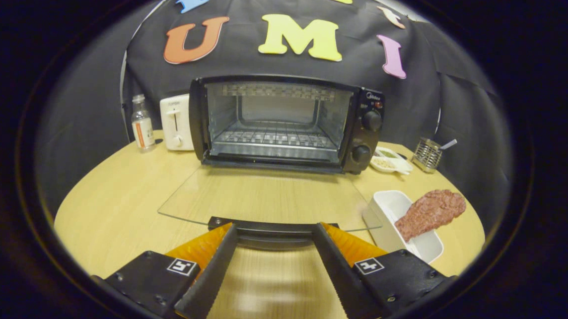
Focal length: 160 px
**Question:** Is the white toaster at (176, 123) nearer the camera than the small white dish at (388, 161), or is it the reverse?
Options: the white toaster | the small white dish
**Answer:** the white toaster

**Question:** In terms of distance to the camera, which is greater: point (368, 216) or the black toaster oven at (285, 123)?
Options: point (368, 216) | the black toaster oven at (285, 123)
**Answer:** the black toaster oven at (285, 123)

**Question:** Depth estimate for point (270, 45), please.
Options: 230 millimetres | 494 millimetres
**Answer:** 494 millimetres

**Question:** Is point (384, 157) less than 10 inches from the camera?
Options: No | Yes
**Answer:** No

